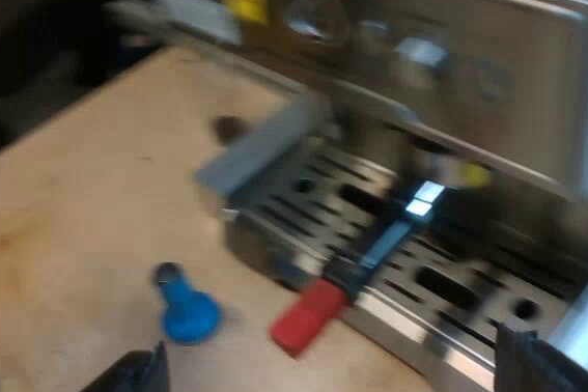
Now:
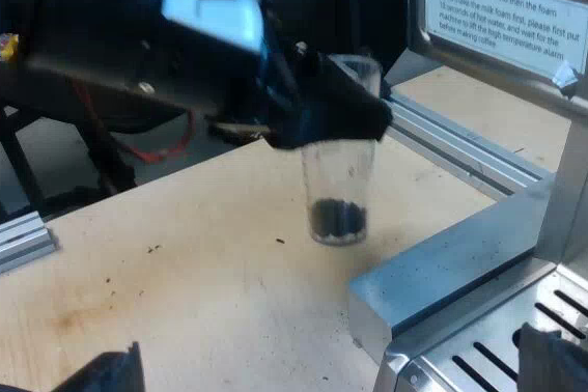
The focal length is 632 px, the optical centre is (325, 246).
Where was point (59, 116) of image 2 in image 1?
out of view
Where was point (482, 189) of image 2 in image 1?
[285, 96]
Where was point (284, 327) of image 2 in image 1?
[159, 215]
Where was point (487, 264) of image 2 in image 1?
[279, 147]
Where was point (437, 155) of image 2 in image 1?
[251, 75]
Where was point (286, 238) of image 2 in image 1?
[150, 156]
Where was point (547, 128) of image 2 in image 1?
hidden
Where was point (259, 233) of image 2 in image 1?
[129, 156]
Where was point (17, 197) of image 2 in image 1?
out of view
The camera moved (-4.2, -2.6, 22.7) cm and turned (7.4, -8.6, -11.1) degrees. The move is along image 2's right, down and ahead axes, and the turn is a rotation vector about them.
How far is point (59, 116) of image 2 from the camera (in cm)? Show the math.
Same point in image 1: out of view, so can't triangulate
Depth ≈ 91.4 cm
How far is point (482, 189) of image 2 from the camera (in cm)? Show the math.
Same point in image 1: (285, 96)
Lens distortion: small
Corrected for the turn = (285, 96) rotated by (-7.4, 8.6, 11.1) degrees = (401, 184)
Shift in x = 401 - 482 = -81 px
Pixels from centre = 401 - 325 = 76 px
Depth = (focal length × move right - pixels from centre × move ahead) / shift = (632 × (-4.2) - 76 × 22.7) / (-81) = (-2654.4 - 1725.2) / (-81) = -4379.6 / (-81) = 54.1 cm
